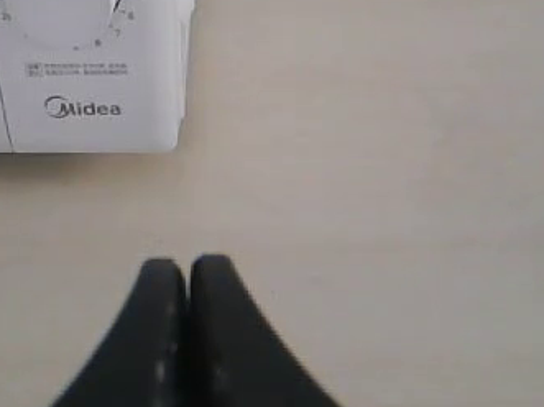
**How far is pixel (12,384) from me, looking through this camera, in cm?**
31.4

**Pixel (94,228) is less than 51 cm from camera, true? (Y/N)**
Y.

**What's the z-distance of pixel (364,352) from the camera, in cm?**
33.1

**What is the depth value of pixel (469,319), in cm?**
34.6

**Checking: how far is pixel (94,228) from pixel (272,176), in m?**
0.092

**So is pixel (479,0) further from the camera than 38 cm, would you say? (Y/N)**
Y.

